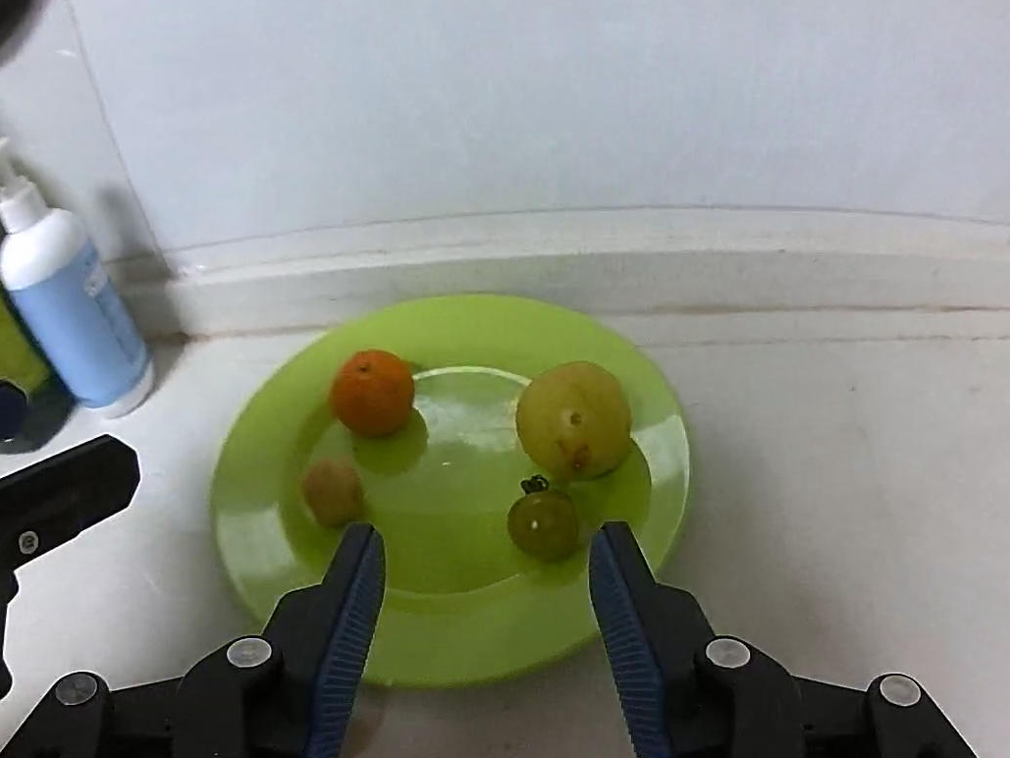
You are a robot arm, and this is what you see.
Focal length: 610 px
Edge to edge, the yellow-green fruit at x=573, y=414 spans 0.046 m.
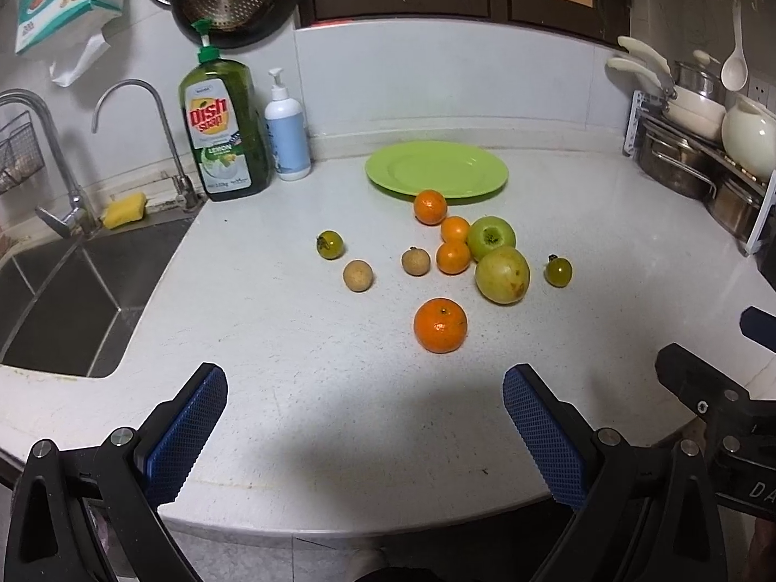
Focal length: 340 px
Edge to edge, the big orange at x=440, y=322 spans 0.041 m.
